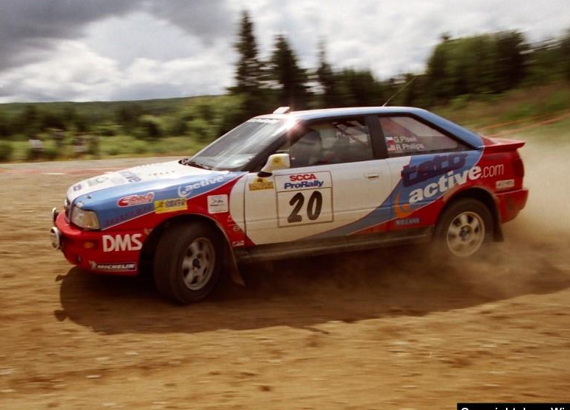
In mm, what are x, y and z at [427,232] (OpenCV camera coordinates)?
(1434, 274, 6247)

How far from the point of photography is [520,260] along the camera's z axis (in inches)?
265

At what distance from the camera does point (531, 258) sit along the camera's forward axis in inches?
269

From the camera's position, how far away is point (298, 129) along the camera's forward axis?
5778 mm

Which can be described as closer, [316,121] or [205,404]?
[205,404]

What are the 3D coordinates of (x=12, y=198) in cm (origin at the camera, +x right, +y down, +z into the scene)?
(-401, -10, 911)

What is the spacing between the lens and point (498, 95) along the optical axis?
33648mm

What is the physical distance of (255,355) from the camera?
4371mm

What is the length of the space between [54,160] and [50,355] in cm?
2174

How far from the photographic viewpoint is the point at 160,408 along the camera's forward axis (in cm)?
352

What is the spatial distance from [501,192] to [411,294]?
5.03 feet

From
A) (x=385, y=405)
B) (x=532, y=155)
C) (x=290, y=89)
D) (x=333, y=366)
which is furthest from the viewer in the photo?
(x=290, y=89)

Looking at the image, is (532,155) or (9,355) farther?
(532,155)

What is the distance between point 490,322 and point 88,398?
314 centimetres

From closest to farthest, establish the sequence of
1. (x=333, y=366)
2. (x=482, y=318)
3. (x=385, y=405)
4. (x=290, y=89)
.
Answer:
1. (x=385, y=405)
2. (x=333, y=366)
3. (x=482, y=318)
4. (x=290, y=89)

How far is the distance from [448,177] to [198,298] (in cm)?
274

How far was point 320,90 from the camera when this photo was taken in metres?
46.9

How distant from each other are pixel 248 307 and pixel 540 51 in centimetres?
3277

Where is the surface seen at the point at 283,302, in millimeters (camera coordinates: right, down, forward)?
(-13, 886, 5609)

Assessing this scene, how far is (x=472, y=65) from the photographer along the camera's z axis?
38.0 meters

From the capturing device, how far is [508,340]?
4597mm

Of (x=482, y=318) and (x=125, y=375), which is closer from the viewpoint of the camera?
(x=125, y=375)

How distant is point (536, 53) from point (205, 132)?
70.0 ft
